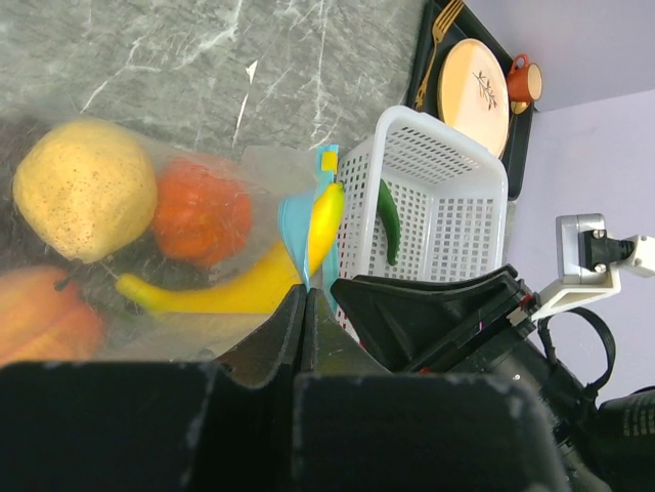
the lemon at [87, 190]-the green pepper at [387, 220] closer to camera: The lemon
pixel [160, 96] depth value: 0.358 m
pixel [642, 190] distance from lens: 0.682 m
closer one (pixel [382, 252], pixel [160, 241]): Pixel [160, 241]
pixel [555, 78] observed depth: 0.748 m
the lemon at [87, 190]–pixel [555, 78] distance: 0.829 m
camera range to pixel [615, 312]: 0.670 m
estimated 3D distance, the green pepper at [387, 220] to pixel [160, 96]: 0.298 m
